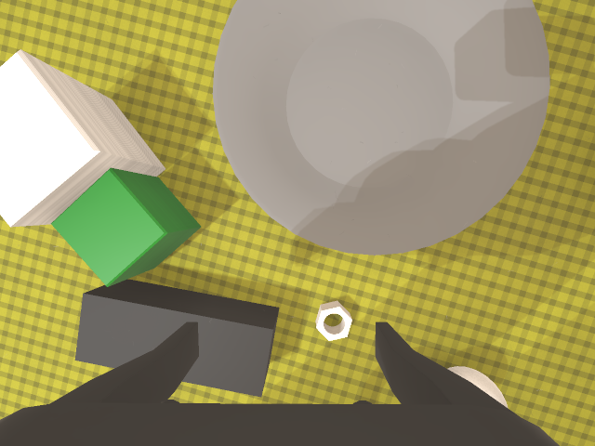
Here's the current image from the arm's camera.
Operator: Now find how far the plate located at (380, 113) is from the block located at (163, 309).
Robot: 6.5 inches
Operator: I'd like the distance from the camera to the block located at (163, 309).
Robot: 5.4 inches
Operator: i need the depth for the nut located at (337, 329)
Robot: 6.3 inches
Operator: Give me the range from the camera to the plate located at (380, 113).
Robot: 5.9 inches
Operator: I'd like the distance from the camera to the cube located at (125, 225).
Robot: 4.8 inches
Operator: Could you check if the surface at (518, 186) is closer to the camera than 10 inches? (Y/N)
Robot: Y
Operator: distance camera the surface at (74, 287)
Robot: 6.6 inches
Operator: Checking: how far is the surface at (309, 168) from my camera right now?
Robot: 6.0 inches
